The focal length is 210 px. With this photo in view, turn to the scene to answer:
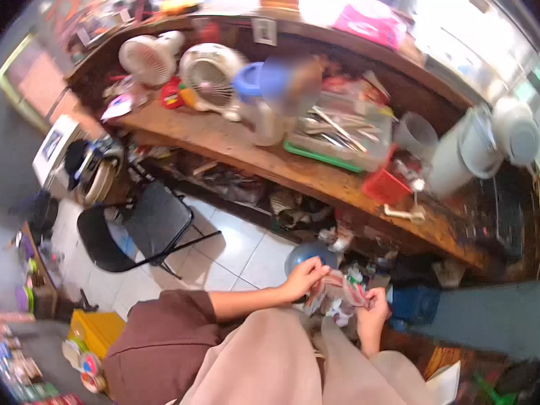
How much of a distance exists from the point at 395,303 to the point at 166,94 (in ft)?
6.07

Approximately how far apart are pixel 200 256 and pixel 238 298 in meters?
1.20

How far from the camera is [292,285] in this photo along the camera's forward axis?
39.6 cm

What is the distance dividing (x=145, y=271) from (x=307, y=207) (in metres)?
1.43

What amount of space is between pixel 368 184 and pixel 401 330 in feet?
4.22

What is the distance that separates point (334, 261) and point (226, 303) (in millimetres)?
884

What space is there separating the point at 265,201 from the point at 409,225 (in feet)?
2.04

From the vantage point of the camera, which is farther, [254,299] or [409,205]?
[409,205]

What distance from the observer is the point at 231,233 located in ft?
4.91

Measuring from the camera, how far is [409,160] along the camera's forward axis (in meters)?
0.45

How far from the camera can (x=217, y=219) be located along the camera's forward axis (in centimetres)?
150.3

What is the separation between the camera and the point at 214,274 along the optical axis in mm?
1413

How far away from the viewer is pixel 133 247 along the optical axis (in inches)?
53.63

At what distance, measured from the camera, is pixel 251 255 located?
143.3 cm

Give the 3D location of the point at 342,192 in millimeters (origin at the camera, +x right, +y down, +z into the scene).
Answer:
(202, -29, 559)

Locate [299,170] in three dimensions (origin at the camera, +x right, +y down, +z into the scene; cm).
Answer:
(8.2, -9.0, 57.7)

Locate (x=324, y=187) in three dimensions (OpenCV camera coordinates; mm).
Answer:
(153, -43, 564)

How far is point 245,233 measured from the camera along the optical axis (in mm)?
1458

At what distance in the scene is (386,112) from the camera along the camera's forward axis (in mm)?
543
